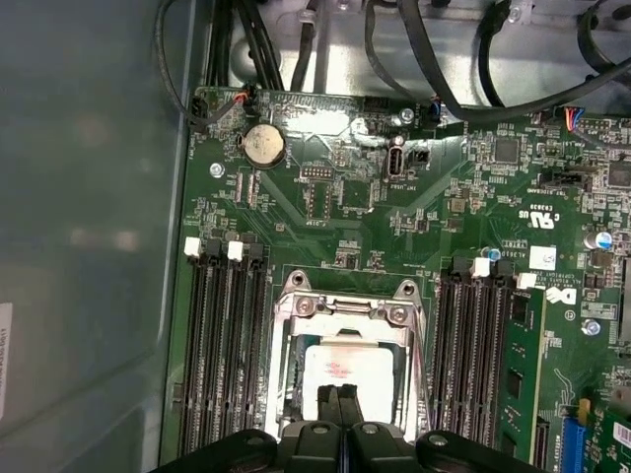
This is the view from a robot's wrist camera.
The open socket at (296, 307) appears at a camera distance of 196 mm.
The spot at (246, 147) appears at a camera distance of 199 mm.
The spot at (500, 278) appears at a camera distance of 186 mm.
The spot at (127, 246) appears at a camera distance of 158 mm.
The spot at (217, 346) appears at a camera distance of 198 mm.
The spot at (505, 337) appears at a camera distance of 193 mm.
